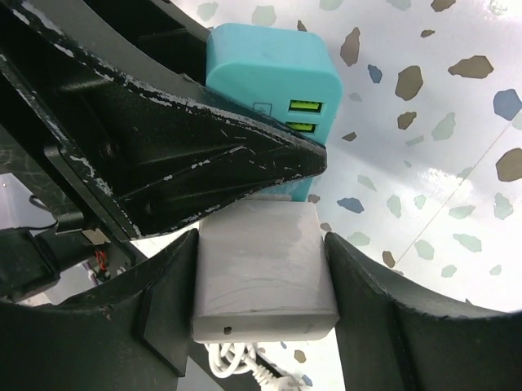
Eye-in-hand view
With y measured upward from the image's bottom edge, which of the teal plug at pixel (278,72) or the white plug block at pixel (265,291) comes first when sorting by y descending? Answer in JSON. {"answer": "the teal plug"}
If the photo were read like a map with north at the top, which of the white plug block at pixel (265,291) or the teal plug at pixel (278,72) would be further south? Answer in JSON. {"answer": "the white plug block"}
